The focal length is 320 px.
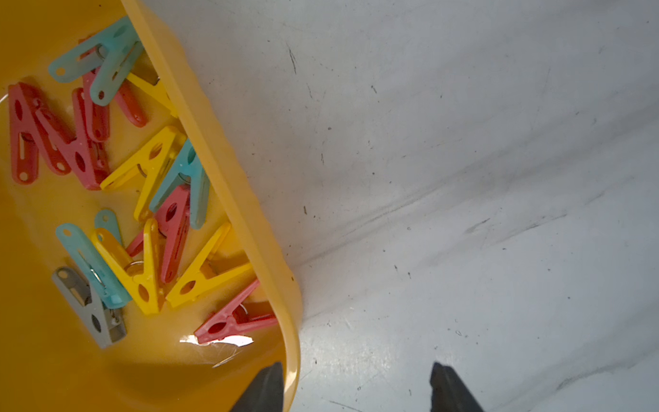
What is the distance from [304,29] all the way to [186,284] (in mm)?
160

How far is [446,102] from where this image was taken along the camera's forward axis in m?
0.186

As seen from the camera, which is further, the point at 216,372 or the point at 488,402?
the point at 216,372

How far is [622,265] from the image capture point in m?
0.177

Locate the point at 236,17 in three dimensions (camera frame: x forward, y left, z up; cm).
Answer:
(20.1, 5.6, 10.7)

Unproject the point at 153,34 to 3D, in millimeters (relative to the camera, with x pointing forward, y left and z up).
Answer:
(146, 75, 69)

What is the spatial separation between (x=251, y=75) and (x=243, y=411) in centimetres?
17.5

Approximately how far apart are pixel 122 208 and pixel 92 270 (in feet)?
0.123

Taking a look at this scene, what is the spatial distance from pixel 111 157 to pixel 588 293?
0.306 m

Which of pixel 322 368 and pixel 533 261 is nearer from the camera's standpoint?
pixel 533 261

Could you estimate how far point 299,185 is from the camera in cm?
20.2

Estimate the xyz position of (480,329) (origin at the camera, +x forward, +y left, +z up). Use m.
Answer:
(0.192, -0.094, -0.071)

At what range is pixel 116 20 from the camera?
0.206 metres

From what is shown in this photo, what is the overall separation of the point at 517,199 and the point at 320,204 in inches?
4.71

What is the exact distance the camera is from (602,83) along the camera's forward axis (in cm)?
17.2

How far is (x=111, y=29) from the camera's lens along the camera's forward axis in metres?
0.192

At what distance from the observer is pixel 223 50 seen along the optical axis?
0.667ft

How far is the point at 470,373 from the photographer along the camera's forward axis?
0.638ft

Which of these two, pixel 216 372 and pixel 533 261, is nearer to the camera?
pixel 533 261

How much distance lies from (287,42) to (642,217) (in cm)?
23.4

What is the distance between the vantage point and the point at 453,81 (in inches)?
7.25
